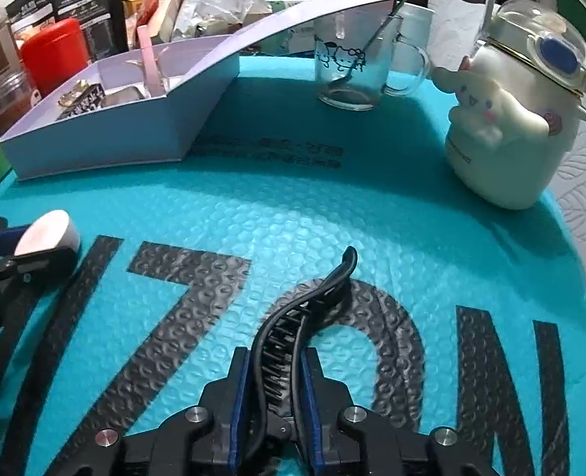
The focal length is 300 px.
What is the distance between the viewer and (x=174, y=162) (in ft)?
0.719

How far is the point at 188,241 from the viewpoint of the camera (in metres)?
0.166

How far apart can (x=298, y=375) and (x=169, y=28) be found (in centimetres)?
53.6

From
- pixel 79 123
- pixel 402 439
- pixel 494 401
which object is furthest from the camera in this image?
pixel 79 123

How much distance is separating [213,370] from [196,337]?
0.018 metres

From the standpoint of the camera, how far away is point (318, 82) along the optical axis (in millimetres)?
285

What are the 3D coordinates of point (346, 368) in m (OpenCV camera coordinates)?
(0.024, 0.057, 0.122)

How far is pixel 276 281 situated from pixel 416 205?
0.364ft

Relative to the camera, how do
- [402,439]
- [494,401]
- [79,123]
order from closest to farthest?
1. [402,439]
2. [494,401]
3. [79,123]

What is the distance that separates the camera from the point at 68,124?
7.30 inches

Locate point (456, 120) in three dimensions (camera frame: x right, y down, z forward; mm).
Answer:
(117, -87, 180)

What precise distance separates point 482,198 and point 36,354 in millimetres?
325

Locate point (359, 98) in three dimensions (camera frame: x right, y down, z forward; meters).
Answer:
(0.068, -0.143, 0.277)

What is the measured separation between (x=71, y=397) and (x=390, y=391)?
6.08 inches

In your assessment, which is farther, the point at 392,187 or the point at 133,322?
the point at 392,187

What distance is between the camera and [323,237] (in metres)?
0.170

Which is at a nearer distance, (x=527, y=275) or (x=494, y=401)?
(x=494, y=401)

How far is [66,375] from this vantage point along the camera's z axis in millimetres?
109

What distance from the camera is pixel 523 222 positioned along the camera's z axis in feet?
0.630

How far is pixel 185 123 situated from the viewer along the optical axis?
21.5 centimetres

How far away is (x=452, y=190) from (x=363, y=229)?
0.304 ft

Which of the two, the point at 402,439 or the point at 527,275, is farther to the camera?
the point at 527,275

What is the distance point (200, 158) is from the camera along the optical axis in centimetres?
22.1
